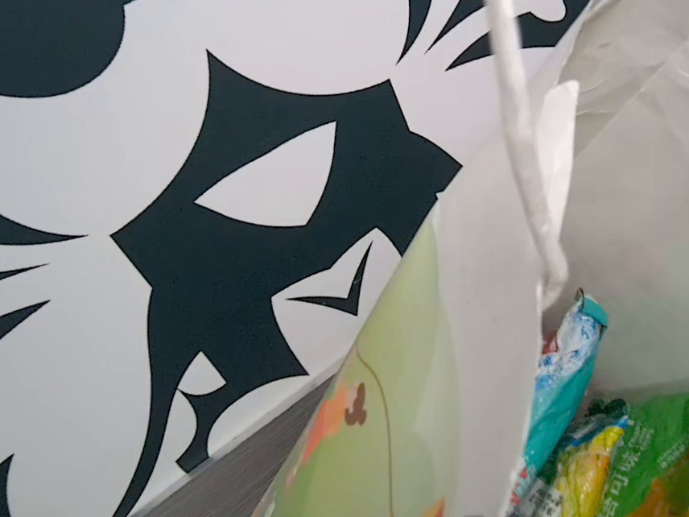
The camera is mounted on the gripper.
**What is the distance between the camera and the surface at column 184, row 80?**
40.8 cm

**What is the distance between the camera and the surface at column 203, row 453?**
50.8 cm

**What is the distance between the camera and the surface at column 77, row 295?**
43.5 cm

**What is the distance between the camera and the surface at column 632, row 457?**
20.0 cm

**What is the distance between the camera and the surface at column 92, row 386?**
45.9 cm

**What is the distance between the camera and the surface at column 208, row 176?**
43.5 cm

